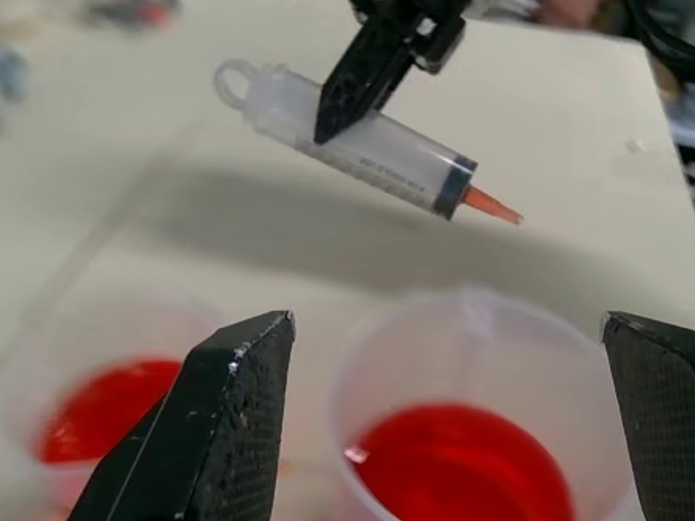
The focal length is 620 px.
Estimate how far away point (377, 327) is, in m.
0.213
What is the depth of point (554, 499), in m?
0.217
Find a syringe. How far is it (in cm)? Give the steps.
Position in the image: (378, 151)
Edge pixels: (354, 176), (382, 117)
Span in the image = √((382 − 354)² + (176 − 117)²) = 65 px
Physical span ≈ 3.5 cm
Depth = focal length × physical span ÷ span in the image = 620 × 3.5 ÷ 65 = 33.4 cm
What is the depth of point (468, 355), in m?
0.225
